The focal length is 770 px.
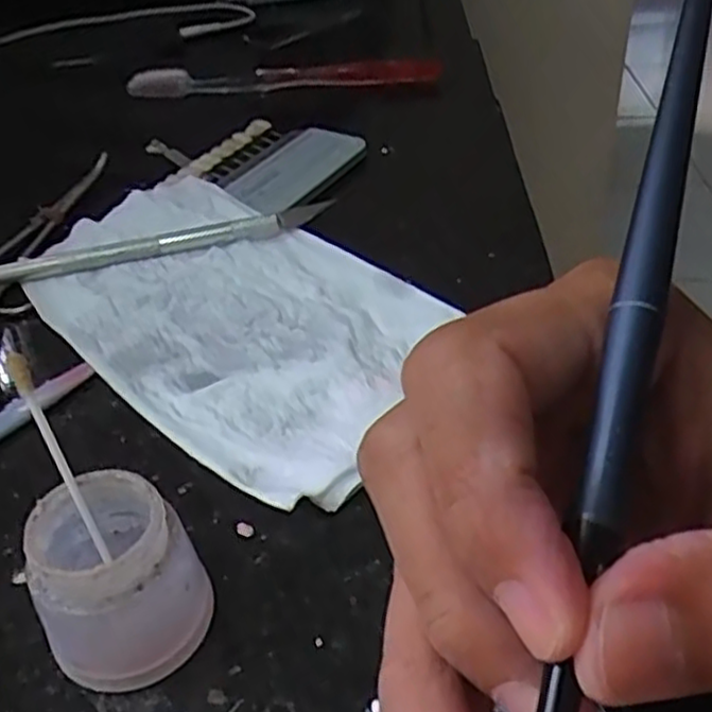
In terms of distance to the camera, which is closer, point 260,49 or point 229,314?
point 229,314

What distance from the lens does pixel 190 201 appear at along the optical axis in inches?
13.33

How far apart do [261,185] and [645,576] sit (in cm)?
29.4

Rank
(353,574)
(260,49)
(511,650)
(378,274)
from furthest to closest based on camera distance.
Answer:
1. (260,49)
2. (378,274)
3. (353,574)
4. (511,650)

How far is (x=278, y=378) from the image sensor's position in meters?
0.260

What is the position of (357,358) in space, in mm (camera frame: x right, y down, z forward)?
(0, 1, 266)

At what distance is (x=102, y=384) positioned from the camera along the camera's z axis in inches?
10.44

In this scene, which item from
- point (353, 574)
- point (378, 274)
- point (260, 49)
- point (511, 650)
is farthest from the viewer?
point (260, 49)

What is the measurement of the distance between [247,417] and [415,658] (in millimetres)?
139

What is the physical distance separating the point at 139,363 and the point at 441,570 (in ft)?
0.609

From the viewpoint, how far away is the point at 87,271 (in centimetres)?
31.0

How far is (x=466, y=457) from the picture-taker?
0.108 meters

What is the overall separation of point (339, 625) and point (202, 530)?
0.166 ft

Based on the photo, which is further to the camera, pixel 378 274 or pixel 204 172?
pixel 204 172

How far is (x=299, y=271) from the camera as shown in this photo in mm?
307

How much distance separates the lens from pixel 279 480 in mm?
223

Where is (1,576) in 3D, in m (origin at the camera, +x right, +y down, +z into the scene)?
(-0.097, 0.061, 0.212)

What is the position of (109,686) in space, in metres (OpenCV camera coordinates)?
(-0.058, 0.078, 0.181)

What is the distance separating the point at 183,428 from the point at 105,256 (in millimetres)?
104

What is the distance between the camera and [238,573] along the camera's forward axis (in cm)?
20.6

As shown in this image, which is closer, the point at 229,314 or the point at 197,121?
the point at 229,314

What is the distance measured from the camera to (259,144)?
397 millimetres

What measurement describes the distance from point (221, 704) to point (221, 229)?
0.635ft
